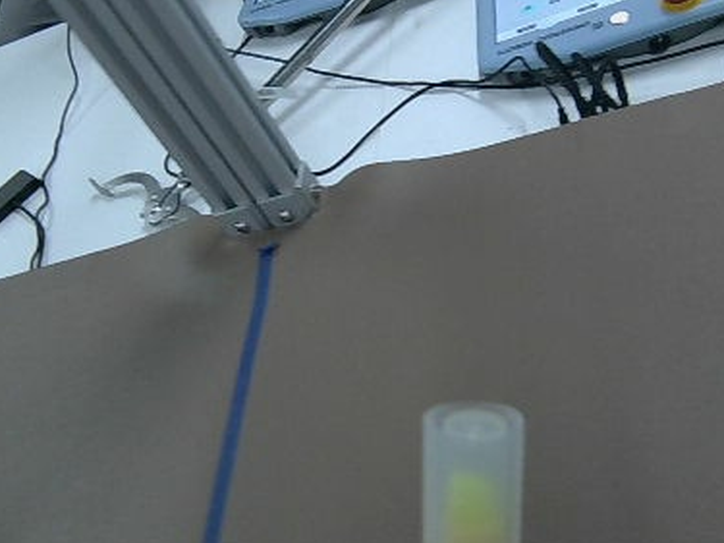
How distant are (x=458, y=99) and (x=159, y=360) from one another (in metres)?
0.37

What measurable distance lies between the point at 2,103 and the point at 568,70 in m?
0.84

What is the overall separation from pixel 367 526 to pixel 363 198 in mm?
230

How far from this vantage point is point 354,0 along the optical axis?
895 millimetres

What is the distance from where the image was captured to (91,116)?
1.08 metres

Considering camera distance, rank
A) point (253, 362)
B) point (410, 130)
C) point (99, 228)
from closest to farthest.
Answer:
point (253, 362) < point (410, 130) < point (99, 228)

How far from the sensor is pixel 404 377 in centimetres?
46.7

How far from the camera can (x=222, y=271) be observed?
59.3 centimetres

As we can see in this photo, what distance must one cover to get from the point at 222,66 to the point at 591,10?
36.6cm

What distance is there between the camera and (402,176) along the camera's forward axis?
57.5 cm

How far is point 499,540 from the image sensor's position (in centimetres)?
14.2

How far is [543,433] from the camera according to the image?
410 mm

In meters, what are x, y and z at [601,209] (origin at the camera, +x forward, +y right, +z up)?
(0.483, 0.131, 0.034)

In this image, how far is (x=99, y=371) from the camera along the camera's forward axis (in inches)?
22.91

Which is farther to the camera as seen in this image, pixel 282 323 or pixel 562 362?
pixel 282 323

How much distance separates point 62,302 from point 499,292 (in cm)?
33.7

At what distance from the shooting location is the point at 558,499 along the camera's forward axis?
385 mm

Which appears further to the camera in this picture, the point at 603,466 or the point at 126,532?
the point at 126,532

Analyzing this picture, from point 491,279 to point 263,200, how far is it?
6.69 inches

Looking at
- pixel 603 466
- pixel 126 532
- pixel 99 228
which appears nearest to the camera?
pixel 603 466

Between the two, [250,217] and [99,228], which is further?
[99,228]

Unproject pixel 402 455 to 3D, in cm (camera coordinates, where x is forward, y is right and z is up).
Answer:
(43.6, 2.0, -8.9)

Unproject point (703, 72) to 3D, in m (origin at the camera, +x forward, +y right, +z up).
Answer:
(0.669, 0.262, 0.152)
